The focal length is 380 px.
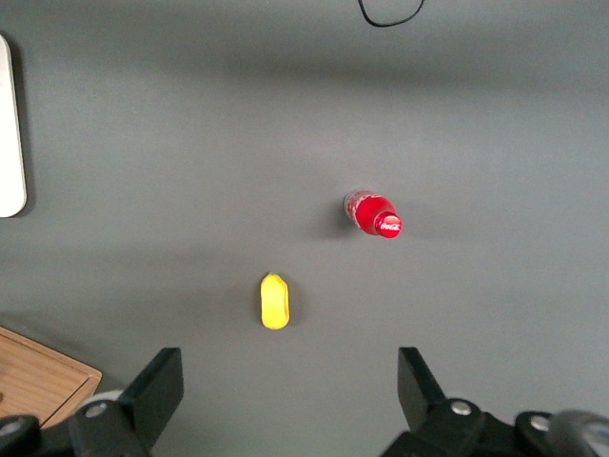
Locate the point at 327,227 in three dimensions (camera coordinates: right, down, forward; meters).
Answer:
(0.028, 0.002, 0.601)

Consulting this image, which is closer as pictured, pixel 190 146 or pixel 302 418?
pixel 190 146

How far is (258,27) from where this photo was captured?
1.782 ft

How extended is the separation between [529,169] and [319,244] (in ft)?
1.162

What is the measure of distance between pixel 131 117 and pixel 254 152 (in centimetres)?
18.4

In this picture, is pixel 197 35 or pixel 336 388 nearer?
pixel 197 35

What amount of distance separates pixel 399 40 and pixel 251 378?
587mm

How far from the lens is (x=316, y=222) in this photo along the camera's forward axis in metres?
0.598

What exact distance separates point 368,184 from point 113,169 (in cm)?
38.7

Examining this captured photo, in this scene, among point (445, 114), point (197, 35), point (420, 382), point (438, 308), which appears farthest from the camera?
point (438, 308)

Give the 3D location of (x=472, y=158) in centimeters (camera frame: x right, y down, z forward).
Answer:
(25.4, -10.5, 59.4)

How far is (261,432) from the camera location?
665 millimetres

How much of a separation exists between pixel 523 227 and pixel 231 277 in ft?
1.580

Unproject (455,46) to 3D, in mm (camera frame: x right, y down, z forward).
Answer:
(215, -267, 565)

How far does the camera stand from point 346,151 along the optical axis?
22.93 inches

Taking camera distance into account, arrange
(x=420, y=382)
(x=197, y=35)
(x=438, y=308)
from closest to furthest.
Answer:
1. (x=420, y=382)
2. (x=197, y=35)
3. (x=438, y=308)

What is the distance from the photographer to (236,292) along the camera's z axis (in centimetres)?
61.3

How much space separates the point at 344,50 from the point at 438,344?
0.500 metres

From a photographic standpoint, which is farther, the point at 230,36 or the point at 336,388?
the point at 336,388

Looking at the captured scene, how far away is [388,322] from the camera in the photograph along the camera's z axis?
25.11 inches

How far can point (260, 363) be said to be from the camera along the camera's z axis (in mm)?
640

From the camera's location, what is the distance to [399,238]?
627 mm

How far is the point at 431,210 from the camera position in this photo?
604 millimetres
